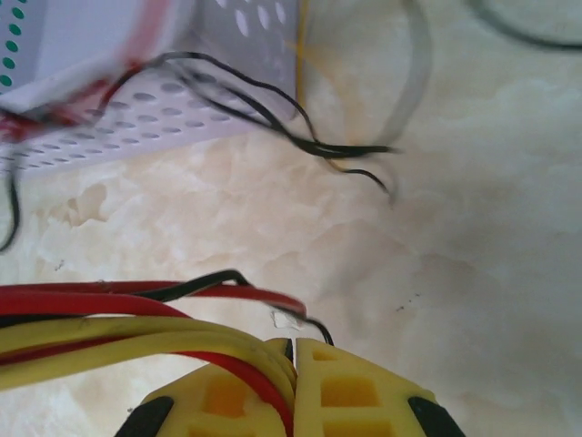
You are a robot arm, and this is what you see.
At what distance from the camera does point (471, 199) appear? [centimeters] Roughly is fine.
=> approx. 13 cm
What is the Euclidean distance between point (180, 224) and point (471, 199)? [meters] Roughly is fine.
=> approx. 0.14 m
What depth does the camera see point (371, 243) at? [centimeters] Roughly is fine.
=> approx. 15 cm
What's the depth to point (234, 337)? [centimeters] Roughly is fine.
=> approx. 6 cm
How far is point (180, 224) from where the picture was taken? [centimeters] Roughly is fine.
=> approx. 20 cm
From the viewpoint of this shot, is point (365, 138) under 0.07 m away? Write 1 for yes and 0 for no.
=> 0
